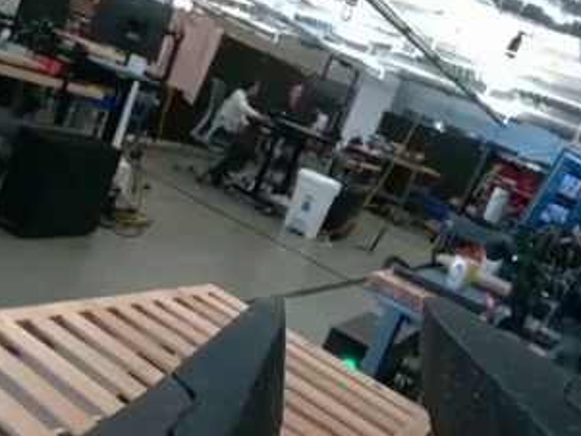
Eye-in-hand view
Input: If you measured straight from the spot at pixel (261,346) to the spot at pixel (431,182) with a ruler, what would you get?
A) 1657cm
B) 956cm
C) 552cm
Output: C) 552cm
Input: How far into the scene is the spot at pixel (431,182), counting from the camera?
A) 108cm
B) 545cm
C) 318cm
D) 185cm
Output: B) 545cm
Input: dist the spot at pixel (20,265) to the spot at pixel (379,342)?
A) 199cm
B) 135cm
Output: A) 199cm
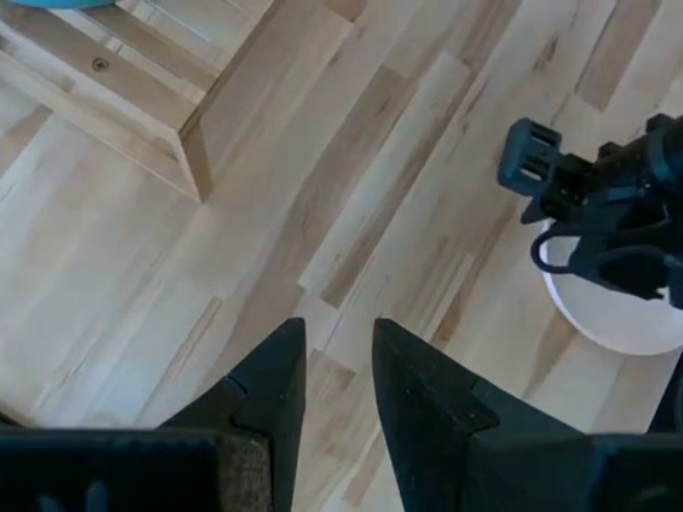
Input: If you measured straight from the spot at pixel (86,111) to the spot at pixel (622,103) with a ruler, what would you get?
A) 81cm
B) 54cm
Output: B) 54cm
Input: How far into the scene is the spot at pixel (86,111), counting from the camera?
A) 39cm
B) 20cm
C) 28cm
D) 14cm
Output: A) 39cm
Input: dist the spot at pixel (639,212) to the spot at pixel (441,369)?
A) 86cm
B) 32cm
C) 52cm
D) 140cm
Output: B) 32cm
